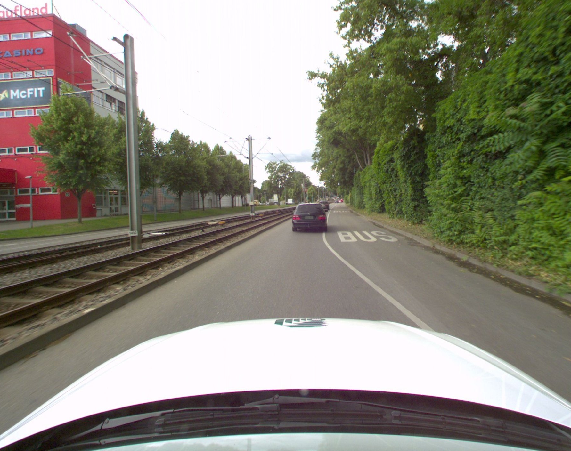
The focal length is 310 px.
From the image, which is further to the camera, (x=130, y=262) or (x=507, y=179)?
(x=130, y=262)

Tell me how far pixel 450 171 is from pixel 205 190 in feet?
164

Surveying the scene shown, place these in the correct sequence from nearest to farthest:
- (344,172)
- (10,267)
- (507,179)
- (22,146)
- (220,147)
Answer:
(507,179), (10,267), (22,146), (344,172), (220,147)

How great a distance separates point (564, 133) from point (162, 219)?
1596 inches

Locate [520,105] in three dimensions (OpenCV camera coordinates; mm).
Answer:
(4021, -2034, 5029)

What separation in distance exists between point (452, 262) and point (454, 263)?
0.41 ft

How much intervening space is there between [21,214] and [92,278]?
3765 cm

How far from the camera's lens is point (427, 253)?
8.64 m

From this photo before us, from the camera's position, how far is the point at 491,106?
6079 millimetres

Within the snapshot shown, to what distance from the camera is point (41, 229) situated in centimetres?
2553

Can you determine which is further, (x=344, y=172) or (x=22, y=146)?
(x=344, y=172)

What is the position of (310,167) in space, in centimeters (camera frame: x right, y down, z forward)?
(538, -1233, 6507)

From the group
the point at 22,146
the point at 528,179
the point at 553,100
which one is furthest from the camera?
the point at 22,146

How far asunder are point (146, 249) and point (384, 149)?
1432 centimetres

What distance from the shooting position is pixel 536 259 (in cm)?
546

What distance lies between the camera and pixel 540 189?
17.6 feet

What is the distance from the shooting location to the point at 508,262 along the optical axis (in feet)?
20.1

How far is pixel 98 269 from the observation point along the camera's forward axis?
7.91 meters

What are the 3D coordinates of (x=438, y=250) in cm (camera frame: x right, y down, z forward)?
(451, 71, 905)

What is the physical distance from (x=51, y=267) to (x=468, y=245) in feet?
36.0

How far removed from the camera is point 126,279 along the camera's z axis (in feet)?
21.3

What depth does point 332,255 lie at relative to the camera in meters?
8.65
